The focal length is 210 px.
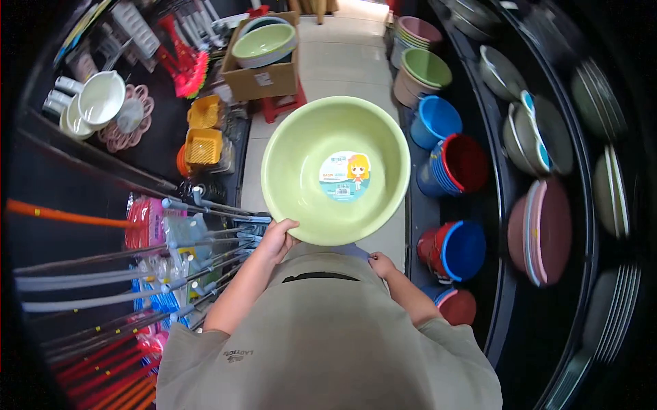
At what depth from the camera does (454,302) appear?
3.178 ft

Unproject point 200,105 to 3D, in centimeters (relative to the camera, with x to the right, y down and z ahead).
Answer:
(-80.5, -64.2, 102.9)

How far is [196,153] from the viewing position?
1.12m

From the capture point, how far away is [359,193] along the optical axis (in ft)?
1.73

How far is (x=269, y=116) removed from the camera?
147.1 centimetres

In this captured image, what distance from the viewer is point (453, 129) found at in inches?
47.92

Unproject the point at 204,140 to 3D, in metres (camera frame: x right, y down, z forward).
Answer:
(-0.807, -0.433, 1.140)

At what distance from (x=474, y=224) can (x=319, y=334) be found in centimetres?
110.2

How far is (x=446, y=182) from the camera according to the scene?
102.7cm

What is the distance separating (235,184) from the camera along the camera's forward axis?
4.516ft

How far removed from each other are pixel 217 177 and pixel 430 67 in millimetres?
1727

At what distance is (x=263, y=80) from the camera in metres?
0.97

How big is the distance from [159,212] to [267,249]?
0.66 metres

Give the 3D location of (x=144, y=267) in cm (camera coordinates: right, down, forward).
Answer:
(-88.9, 28.9, 68.9)

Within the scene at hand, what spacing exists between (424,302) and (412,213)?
1100mm

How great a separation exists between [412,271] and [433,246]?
37.9 cm

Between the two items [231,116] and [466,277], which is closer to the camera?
[466,277]

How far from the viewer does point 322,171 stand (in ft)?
1.88

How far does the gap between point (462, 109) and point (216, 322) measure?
68.78 inches
